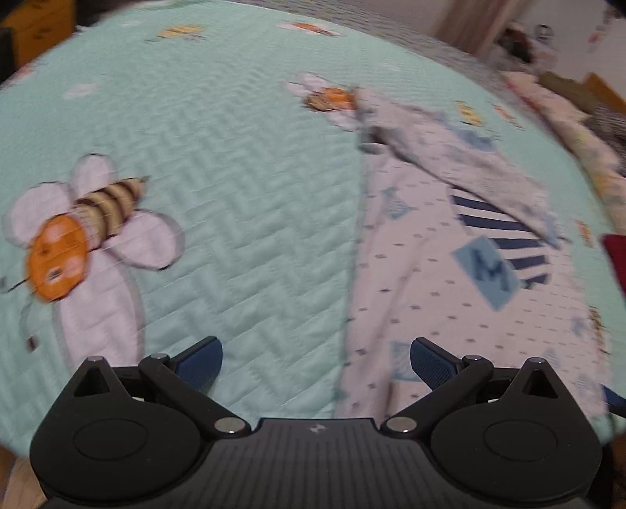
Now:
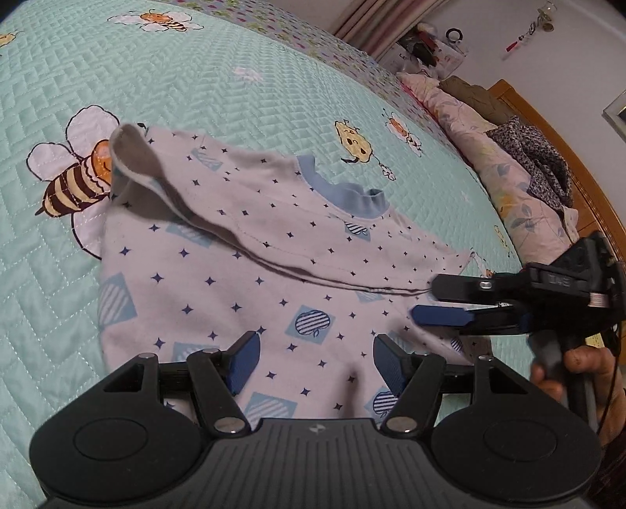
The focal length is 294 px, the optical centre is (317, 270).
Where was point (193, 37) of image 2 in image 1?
[341, 42]
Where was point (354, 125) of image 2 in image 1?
[468, 106]
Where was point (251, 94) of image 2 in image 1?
[397, 80]
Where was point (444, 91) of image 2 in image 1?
[542, 86]
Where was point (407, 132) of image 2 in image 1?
[510, 117]
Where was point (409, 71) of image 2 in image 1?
[510, 69]
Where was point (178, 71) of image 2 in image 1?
[348, 62]
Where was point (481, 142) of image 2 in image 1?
[576, 129]
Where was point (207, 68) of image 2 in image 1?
[364, 62]
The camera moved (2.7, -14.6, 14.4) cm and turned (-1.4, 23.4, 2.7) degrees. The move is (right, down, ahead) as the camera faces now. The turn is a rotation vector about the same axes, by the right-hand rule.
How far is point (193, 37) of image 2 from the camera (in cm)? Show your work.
Match in image 1: (341, 42)
Lens distortion: too large to triangulate
Depth by eye ≈ 31.7 cm
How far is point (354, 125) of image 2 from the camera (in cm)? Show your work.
Match in image 1: (468, 106)
Lens distortion: too large to triangulate
Depth by eye ≈ 44.2 cm
